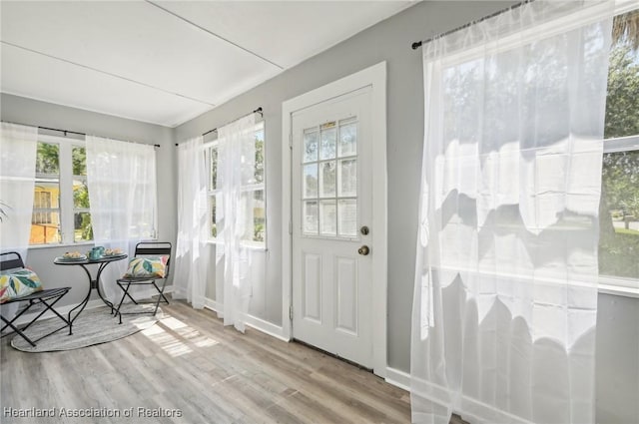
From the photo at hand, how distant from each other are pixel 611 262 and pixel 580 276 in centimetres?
24

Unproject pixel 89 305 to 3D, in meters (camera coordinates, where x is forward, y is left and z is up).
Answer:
(3.75, 2.98, -1.22)

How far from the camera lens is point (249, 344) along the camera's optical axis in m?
2.68

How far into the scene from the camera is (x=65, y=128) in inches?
143

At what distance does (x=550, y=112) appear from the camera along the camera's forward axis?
1359 millimetres

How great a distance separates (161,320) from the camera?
330cm

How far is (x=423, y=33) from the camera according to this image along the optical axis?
6.09 ft

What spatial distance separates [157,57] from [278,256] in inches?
82.6

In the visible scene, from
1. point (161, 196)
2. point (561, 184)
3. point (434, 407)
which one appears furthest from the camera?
point (161, 196)

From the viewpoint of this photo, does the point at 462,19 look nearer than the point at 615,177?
No

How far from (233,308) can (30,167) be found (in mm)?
2836

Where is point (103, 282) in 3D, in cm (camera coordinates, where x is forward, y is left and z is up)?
(372, 278, -91)

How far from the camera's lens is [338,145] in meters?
2.35

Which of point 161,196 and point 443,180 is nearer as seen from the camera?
point 443,180

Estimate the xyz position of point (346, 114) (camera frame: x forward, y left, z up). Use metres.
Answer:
(2.28, -0.22, 0.77)

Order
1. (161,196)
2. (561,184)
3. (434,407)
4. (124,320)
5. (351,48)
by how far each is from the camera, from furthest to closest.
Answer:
(161,196)
(124,320)
(351,48)
(434,407)
(561,184)

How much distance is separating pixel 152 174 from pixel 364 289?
12.1 ft

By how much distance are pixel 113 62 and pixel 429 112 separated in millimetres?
2779

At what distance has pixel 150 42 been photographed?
7.59 ft

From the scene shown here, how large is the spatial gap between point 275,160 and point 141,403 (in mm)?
2146

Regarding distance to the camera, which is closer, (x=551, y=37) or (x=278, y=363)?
(x=551, y=37)

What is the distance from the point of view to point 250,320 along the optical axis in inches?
123

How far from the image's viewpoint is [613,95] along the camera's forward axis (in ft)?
4.41
